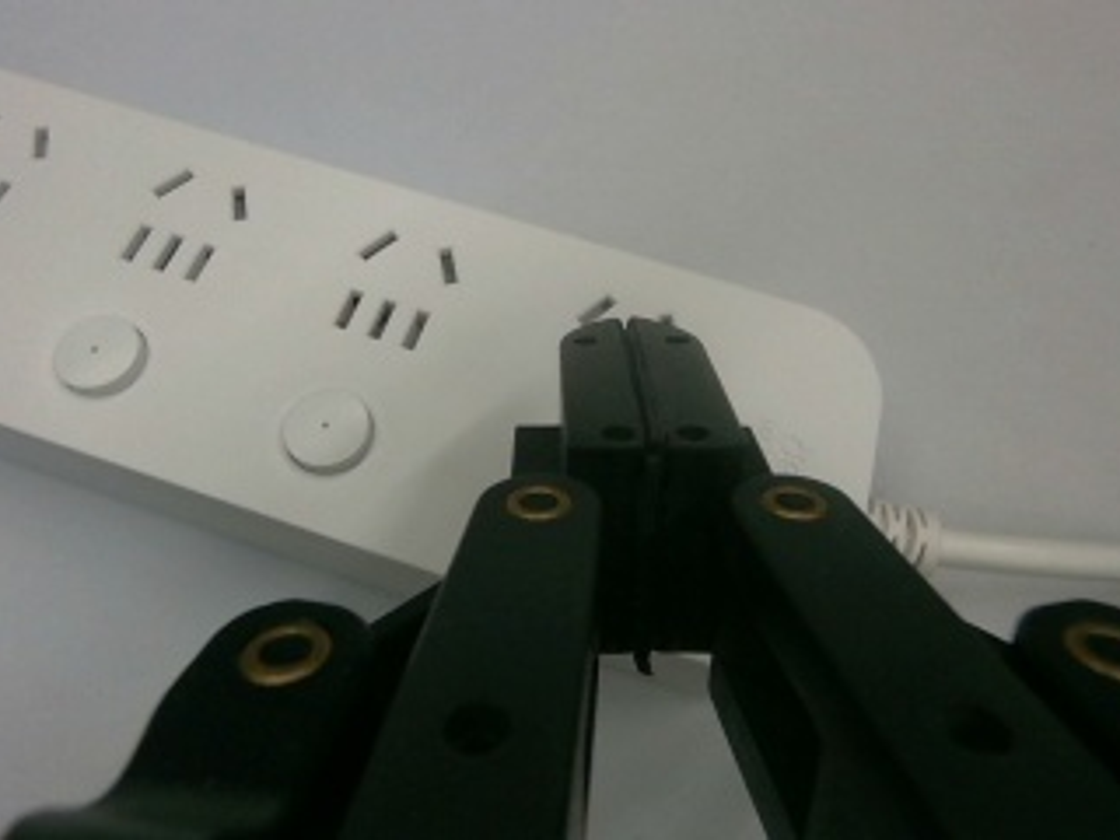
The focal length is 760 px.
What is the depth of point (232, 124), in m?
0.191
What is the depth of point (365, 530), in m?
0.122
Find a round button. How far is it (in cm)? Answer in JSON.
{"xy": [99, 355], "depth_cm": 12.9}
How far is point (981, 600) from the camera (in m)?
0.150
